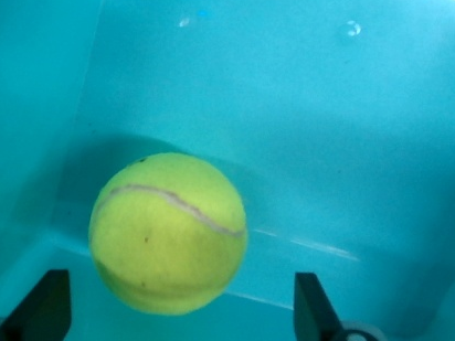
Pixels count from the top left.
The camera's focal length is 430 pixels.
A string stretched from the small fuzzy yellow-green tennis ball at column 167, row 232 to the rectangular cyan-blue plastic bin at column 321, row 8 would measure twelve centimetres.
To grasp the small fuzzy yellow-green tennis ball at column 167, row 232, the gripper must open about six centimetres.
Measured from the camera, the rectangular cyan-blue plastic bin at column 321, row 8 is nineteen centimetres away.
